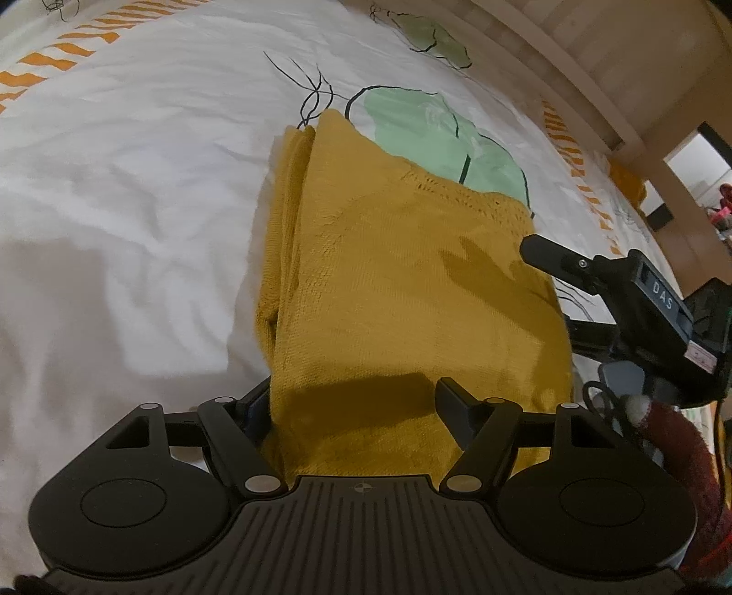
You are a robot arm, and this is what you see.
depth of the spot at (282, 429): 4 in
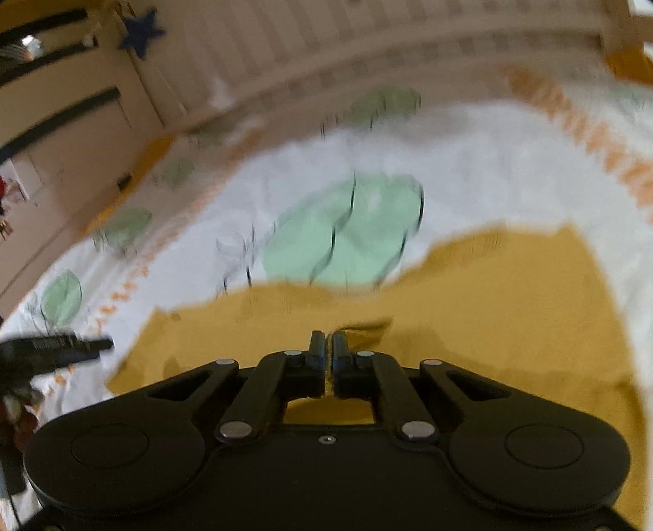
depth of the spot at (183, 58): 36 in
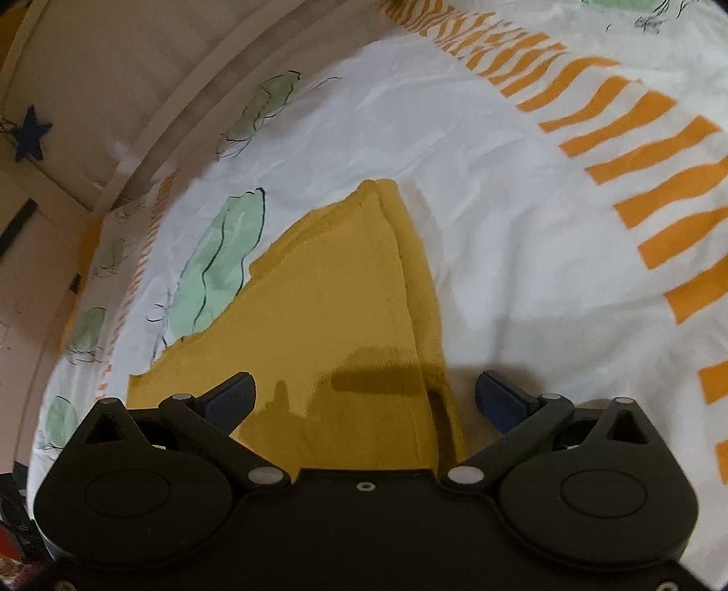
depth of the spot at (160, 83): 29 in
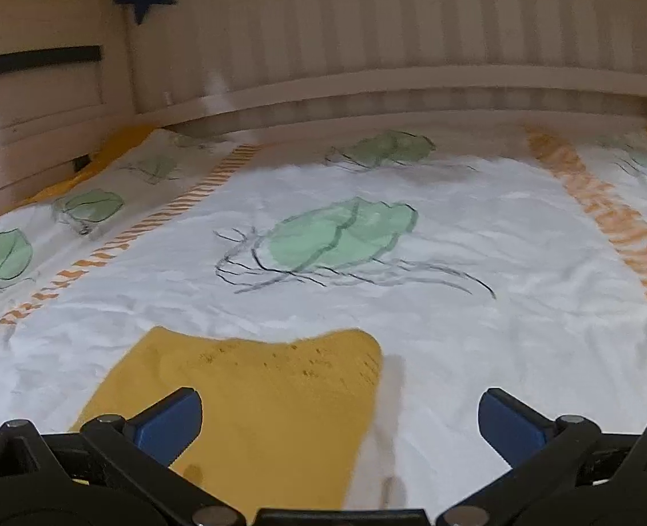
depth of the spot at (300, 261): 20 in
